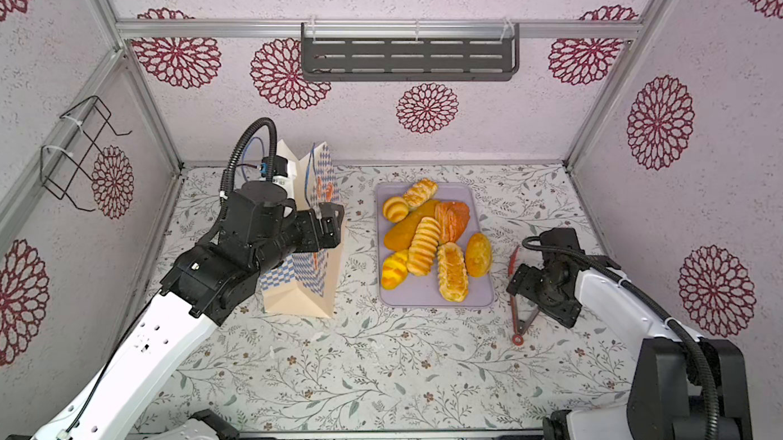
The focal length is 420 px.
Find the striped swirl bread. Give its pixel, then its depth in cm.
(420, 258), 97.2 cm
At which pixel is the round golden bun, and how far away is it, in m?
(479, 250), 0.989 m
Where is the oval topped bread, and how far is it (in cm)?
(453, 277), 95.0 cm
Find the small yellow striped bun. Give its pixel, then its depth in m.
(395, 268), 0.977 m
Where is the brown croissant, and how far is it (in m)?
(453, 217), 1.034 m
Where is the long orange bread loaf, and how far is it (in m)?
(399, 237), 1.022 m
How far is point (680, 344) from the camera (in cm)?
46.3
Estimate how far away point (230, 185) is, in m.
0.490
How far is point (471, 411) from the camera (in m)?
0.813
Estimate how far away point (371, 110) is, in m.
1.148
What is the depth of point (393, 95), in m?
1.124
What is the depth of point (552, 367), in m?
0.864
